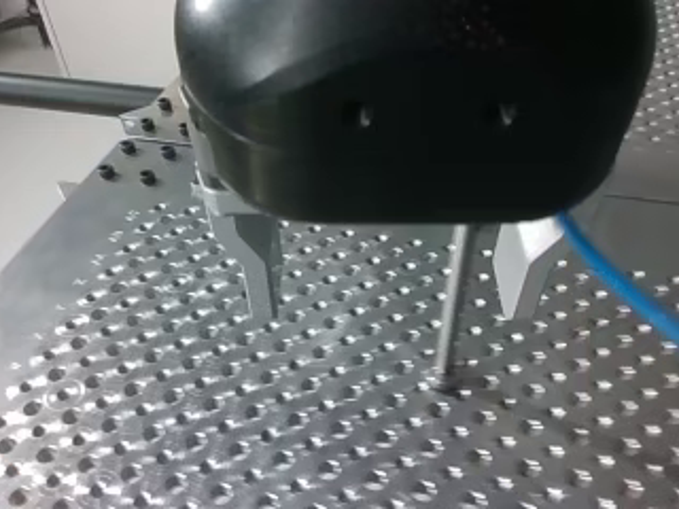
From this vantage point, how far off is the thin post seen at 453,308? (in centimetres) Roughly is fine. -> I'd say 27 cm.
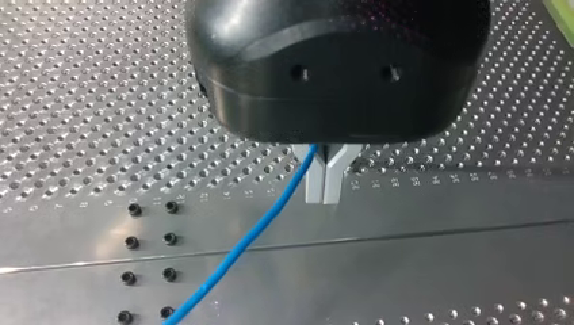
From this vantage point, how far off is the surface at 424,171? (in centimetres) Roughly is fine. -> I'd say 40 cm.
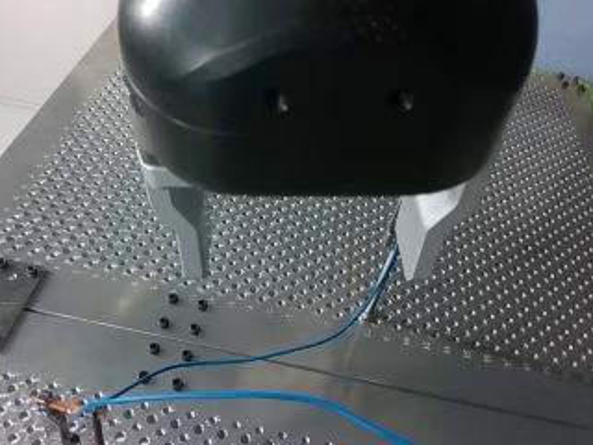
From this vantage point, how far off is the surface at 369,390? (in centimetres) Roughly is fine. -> I'd say 52 cm.
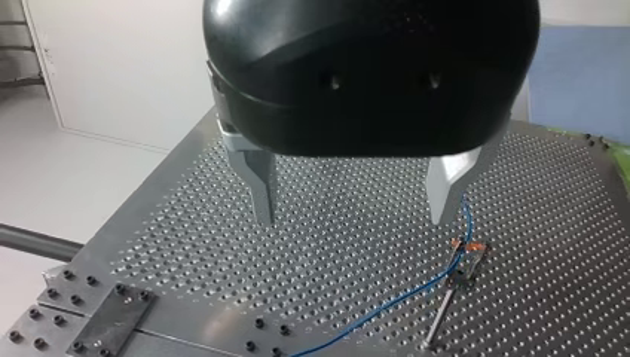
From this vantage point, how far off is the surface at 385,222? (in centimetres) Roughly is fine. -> I'd say 69 cm.
